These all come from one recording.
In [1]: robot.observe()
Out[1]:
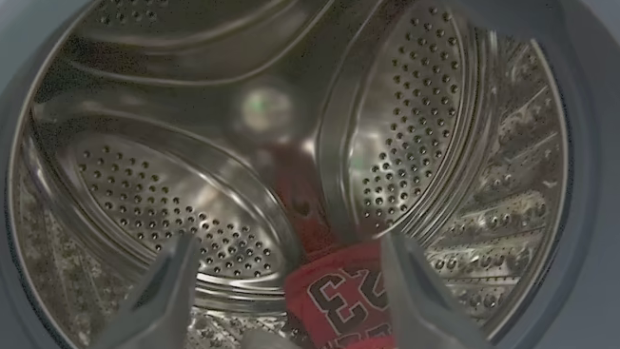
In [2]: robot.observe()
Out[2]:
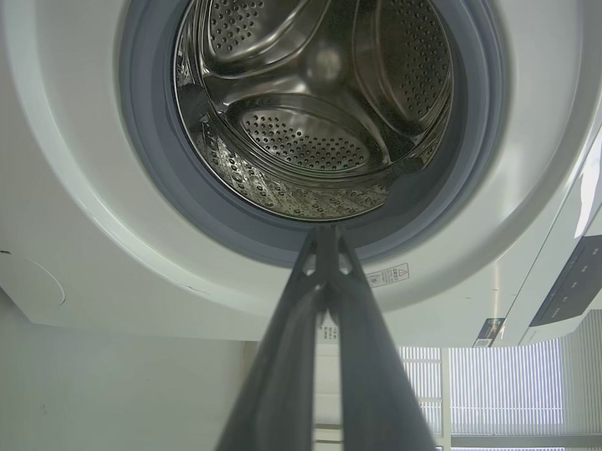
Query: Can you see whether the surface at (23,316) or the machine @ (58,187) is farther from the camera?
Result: The surface at (23,316)
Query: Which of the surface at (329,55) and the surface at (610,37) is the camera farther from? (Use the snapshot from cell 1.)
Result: The surface at (329,55)
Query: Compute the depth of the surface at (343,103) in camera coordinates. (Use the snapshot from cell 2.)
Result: 0.630 m
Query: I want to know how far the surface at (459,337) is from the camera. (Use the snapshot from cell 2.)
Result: 0.405 m
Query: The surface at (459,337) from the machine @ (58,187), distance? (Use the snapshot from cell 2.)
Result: 0.509 m
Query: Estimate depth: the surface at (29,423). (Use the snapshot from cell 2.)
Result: 0.540 m
